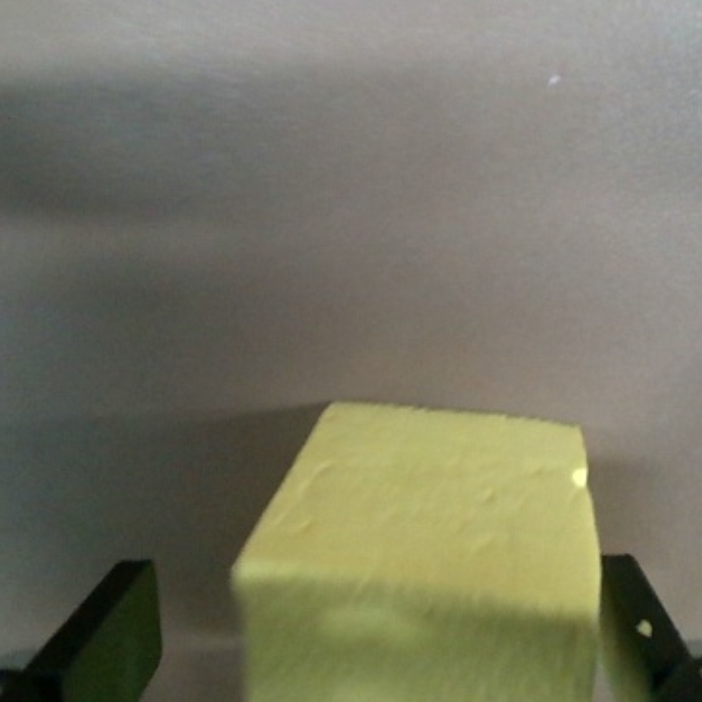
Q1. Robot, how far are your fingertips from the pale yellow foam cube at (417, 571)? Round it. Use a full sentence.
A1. Measured at the fingertips, my distance to the pale yellow foam cube at (417, 571) is 5 cm.

